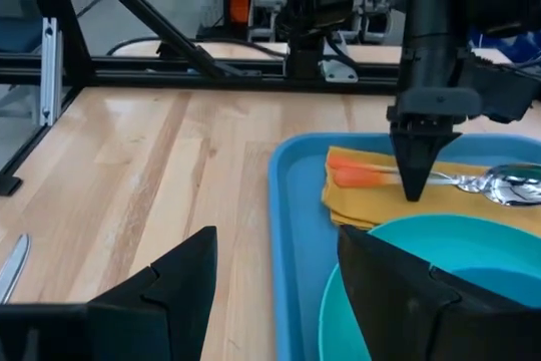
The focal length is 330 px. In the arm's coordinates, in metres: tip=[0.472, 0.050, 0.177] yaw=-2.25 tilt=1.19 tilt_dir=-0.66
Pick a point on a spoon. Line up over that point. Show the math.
Spoon: pixel (509, 185)
Spot straight below the gripper: below the picture
Gap right in the picture ≈ 0.264 m
Gap up in the picture ≈ 0.185 m
Picture right, in the arm's axes = (cos(yaw), sin(yaw)) = (cos(-2.25), sin(-2.25)) = (-0.628, -0.778)
Picture up, in the arm's axes = (-sin(yaw), cos(yaw)) = (0.778, -0.628)
Move = gap right × picture right + gap up × picture up = 0.264 × (-0.628, -0.778) + 0.185 × (0.778, -0.628) = (-0.022, -0.322) m
Target = tip + move = (0.472, 0.050) + (-0.022, -0.322) = (0.450, -0.272) m
Distance to move = √((-0.022)² + (-0.322)²) = 0.323 m
Lined up before moving (within 0.02 m)? 0.323 ≥ 0.02, so no
